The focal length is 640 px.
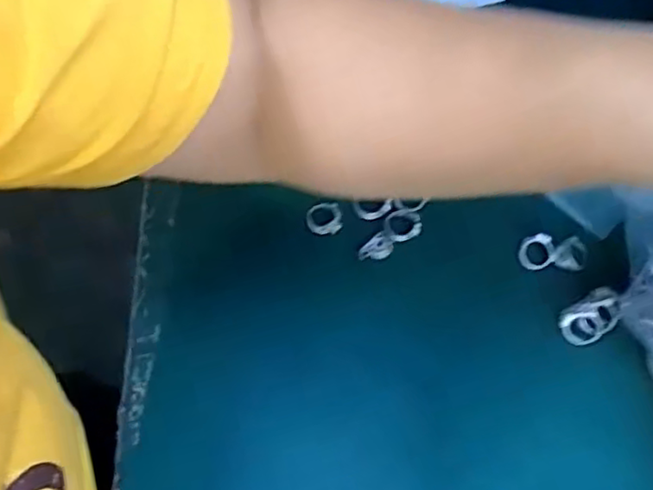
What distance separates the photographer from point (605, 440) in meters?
0.37

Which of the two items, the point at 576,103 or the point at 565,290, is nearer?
the point at 576,103

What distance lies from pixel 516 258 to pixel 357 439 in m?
0.15

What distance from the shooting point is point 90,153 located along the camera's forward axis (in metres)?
0.21

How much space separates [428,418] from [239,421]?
11.1 cm

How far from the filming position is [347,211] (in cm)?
41.4

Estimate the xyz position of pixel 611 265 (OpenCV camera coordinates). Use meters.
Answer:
(0.181, 0.013, 0.409)

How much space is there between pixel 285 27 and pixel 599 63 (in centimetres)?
11.4

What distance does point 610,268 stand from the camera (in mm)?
409

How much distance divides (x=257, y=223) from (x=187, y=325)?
7.8 centimetres

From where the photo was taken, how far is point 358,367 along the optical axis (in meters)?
0.39

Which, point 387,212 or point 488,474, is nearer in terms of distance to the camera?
point 488,474

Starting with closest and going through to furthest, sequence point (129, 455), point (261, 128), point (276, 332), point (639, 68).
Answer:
point (639, 68)
point (261, 128)
point (129, 455)
point (276, 332)

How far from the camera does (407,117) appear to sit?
0.22m

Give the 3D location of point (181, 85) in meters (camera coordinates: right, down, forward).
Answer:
(-0.048, -0.053, 0.214)

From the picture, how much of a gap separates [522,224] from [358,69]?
0.21 metres

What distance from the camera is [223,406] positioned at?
0.38 meters

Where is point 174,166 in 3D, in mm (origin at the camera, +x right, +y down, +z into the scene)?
(-64, -33, 273)

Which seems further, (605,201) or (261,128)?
(605,201)

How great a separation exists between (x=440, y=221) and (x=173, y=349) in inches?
7.20

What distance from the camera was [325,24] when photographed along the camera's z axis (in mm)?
246

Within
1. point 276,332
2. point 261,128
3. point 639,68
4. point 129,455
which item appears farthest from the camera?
point 276,332

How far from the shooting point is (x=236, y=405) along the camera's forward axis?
0.38 meters
